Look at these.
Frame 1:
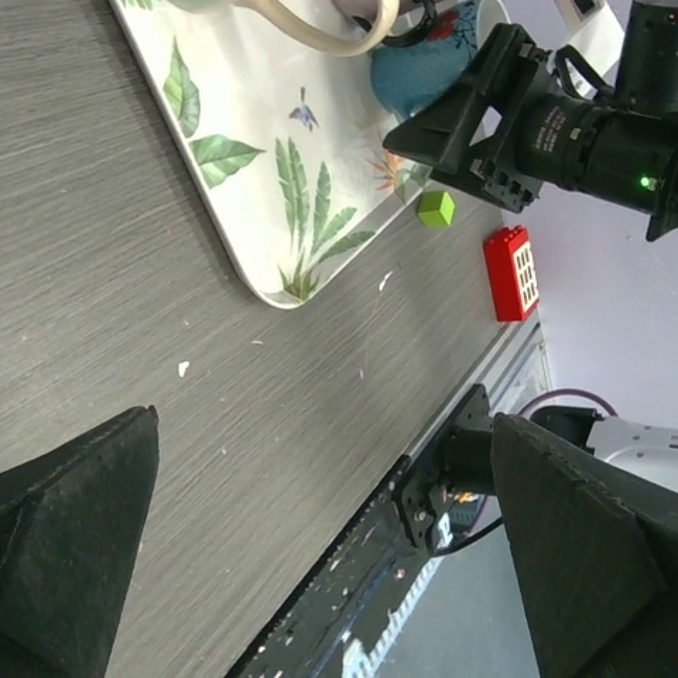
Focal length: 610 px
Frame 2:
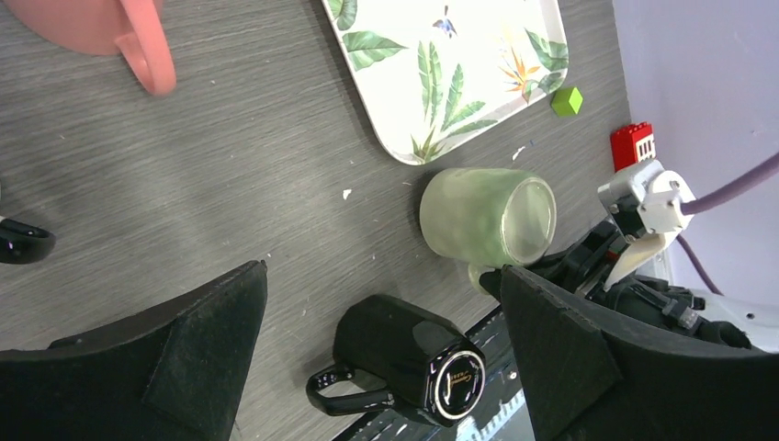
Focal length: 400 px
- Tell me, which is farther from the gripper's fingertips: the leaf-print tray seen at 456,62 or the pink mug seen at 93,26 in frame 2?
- The leaf-print tray.
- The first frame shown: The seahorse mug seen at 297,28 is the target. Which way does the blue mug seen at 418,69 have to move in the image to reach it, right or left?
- Left.
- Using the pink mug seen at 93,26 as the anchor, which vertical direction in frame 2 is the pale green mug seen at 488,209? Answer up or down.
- Down.
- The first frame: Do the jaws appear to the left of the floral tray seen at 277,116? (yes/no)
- No.
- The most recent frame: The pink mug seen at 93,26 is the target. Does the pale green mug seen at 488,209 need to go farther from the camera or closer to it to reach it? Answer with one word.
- Closer.
